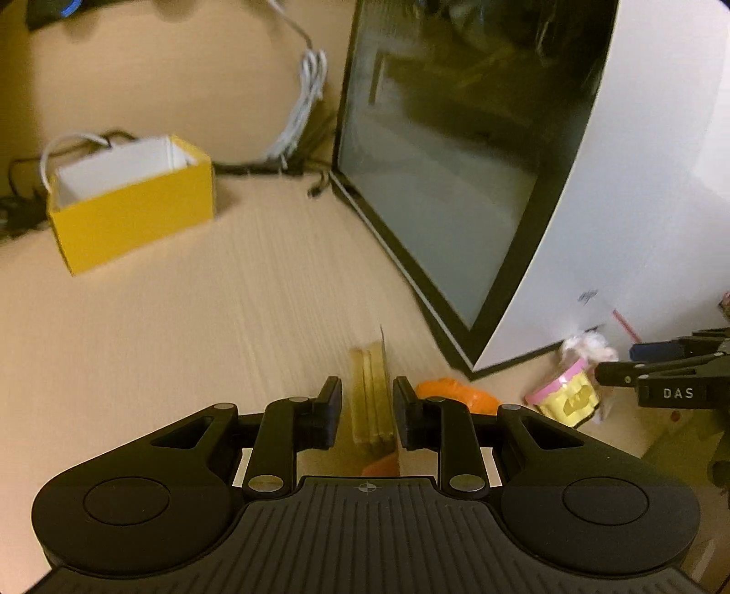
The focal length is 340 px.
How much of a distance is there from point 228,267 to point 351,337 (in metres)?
0.14

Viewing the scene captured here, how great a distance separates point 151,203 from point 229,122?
0.725ft

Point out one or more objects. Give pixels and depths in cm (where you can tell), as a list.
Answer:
- wooden table (228, 343): 24.8 cm
- yellow open box (132, 206): 28.7 cm
- flat pink picture box (372, 411)

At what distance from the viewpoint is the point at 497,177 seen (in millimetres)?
197

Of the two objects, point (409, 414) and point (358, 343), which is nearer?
point (409, 414)

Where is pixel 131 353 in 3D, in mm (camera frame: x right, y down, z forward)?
(-187, 38, 221)

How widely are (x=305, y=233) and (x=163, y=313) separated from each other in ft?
0.60

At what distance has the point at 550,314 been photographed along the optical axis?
24.7cm

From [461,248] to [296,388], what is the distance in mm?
158

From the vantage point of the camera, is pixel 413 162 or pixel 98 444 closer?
pixel 98 444

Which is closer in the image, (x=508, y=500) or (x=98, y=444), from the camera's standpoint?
(x=508, y=500)

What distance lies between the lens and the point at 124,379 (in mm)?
203

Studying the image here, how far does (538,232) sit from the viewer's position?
0.18 metres

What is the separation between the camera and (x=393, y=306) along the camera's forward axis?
1.015ft

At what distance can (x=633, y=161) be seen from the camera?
162 millimetres

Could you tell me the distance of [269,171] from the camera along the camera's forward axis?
0.48 meters

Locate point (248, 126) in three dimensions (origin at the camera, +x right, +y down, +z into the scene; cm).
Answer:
(-18.5, -27.7, 45.6)

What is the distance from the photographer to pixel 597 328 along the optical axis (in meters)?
0.33
